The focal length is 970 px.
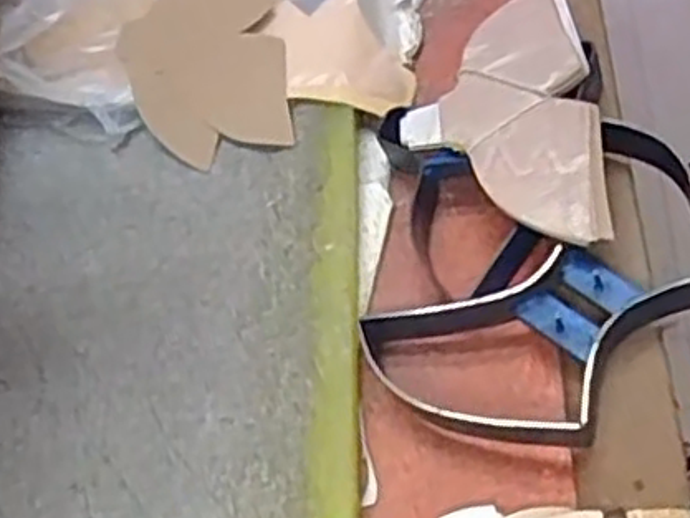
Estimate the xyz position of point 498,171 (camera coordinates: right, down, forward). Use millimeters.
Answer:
(86, -49, 533)

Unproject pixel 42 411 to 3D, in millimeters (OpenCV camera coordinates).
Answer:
(-164, 81, 546)

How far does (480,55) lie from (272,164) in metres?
0.144

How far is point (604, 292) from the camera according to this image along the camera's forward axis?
0.504 m

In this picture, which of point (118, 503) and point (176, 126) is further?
point (176, 126)

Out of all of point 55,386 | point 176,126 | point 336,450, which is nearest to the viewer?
point 336,450

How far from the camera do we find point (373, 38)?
0.630 metres

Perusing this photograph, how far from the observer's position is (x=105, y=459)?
52.9 centimetres

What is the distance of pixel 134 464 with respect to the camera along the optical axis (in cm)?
52.7

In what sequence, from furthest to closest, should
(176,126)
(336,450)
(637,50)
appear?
(637,50)
(176,126)
(336,450)

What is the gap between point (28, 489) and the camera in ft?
1.725

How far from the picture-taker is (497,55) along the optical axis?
0.569 meters

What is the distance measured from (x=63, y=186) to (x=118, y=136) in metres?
0.046

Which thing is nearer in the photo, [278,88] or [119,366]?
[119,366]

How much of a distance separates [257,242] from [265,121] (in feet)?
0.270

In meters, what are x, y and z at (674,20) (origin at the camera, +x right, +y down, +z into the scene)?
(0.627, -0.453, 1.778)

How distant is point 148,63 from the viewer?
623 mm

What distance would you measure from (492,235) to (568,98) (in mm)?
94

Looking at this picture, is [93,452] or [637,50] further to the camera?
[637,50]

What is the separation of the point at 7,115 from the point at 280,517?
330mm

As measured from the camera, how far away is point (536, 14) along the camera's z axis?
0.579m

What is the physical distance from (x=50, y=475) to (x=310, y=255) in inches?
6.99

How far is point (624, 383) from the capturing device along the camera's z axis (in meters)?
0.501
